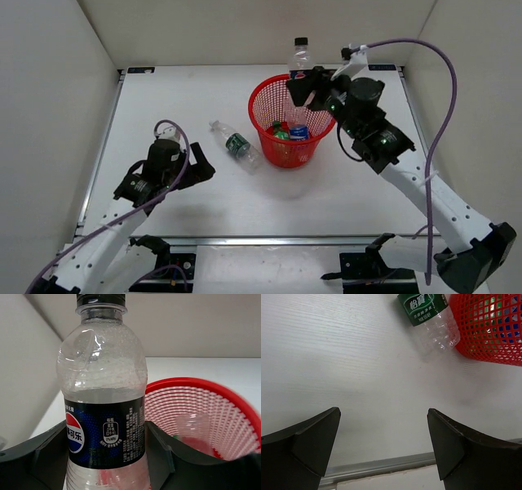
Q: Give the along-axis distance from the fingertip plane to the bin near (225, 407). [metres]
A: 0.096 meters
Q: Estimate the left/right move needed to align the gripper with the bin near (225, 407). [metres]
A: 0.181 meters right
